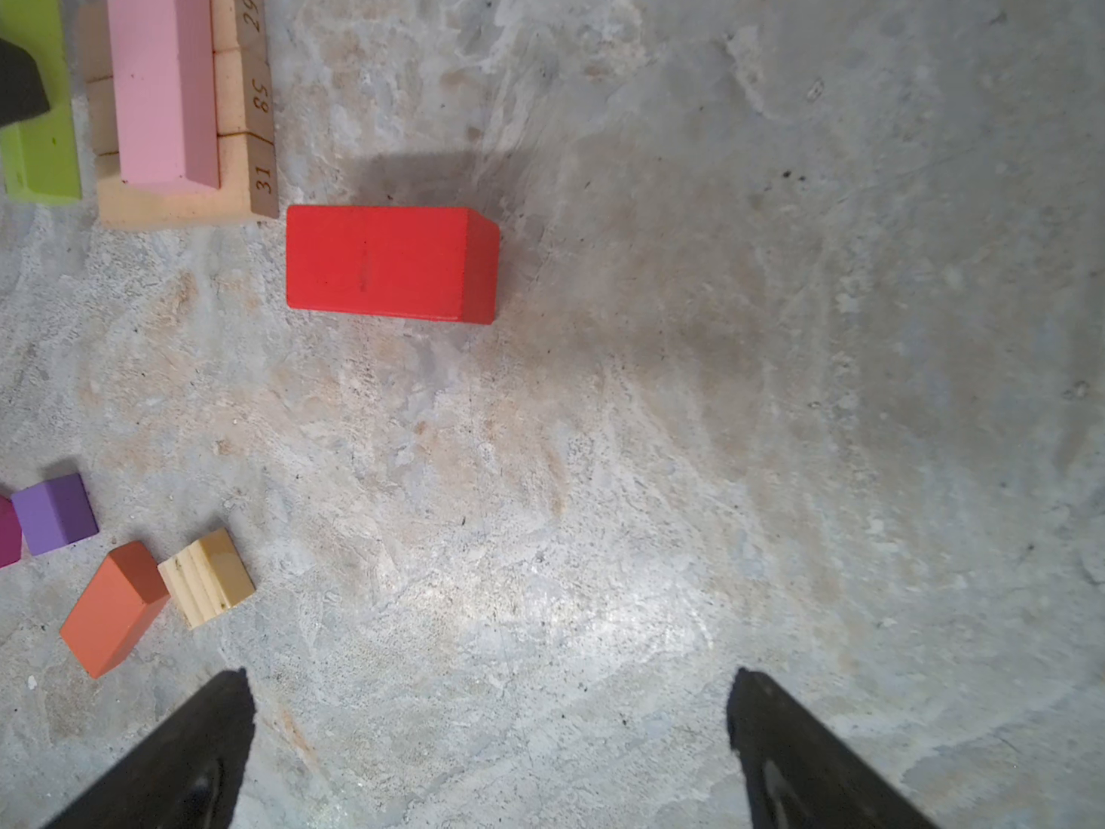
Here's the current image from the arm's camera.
Question: Is the measured width of the orange block at (123, 600) below 1.5 centimetres? Yes or no?
Answer: No.

Question: So to get the red block at (384, 261) to the purple cube at (53, 506), are we moving it closer to the camera or farther from the camera?
Answer: Farther.

Question: Look at the red block at (384, 261). Is the orange block at (123, 600) farther from the camera than that, or closer?
Answer: Farther.

